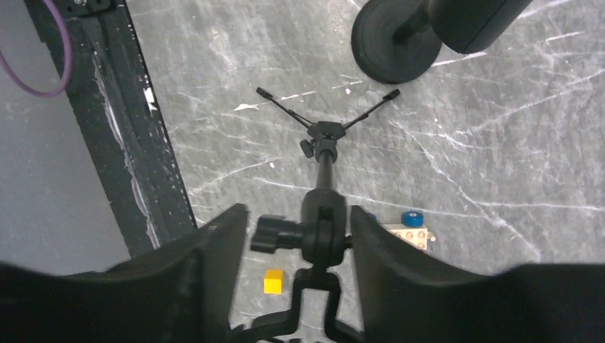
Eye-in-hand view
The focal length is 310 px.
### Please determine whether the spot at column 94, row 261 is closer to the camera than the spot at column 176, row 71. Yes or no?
No.

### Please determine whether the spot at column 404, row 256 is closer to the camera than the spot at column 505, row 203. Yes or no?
Yes.

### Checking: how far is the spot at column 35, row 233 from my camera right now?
48 cm.

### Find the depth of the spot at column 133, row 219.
46 cm.

